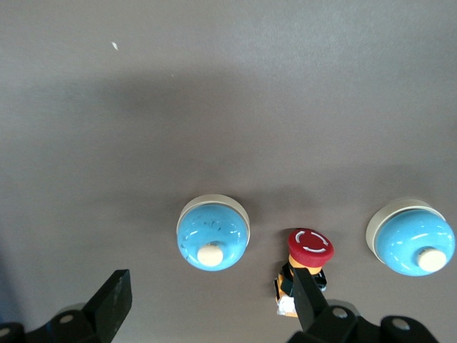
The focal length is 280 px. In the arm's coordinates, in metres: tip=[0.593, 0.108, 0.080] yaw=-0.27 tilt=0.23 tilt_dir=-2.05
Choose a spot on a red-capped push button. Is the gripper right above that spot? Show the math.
Red-capped push button: pixel (310, 246)
Spot straight below the gripper: (218, 227)
Offset right in the image ~ 0.075 m
Offset up in the image ~ -0.023 m
Image right, in the arm's axes = (cos(yaw), sin(yaw)) = (cos(-0.27), sin(-0.27)) = (0.964, -0.267)
Image up, in the arm's axes = (-sin(yaw), cos(yaw)) = (0.267, 0.964)
Move = offset right * image right + offset up * image up = 0.075 * (0.964, -0.267) + (-0.023) * (0.267, 0.964) = (0.066, -0.042) m
New position = tip + move = (0.593, 0.108) + (0.066, -0.042) = (0.659, 0.066) m
Length of the move = sqrt(0.066**2 + (-0.042)**2) = 0.078 m
Lined up (within 0.02 m)? 0.078 >= 0.02, so no
